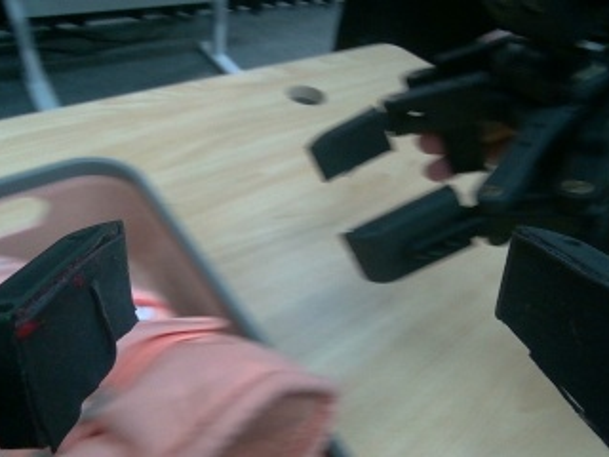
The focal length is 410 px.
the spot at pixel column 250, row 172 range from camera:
40.3 cm.
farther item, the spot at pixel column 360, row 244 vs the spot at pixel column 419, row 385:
The spot at pixel column 419, row 385.
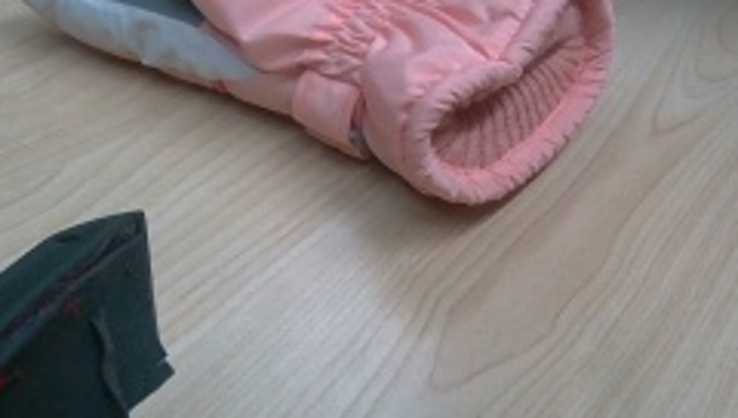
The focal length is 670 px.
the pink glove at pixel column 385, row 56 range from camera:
17.4 cm.
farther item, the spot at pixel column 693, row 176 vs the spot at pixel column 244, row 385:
The spot at pixel column 693, row 176.
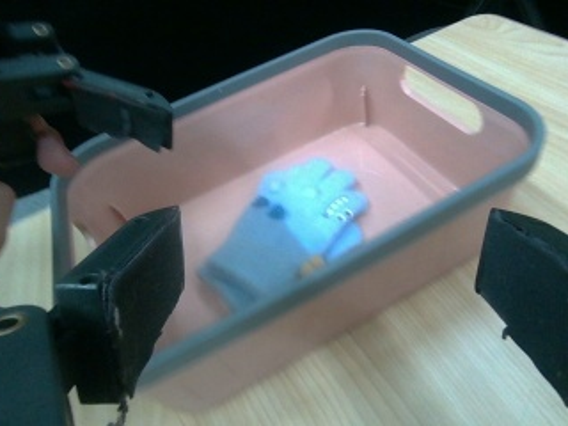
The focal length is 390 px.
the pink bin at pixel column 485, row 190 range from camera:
18.1 cm.
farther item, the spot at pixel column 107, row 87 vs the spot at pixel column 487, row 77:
The spot at pixel column 487, row 77.
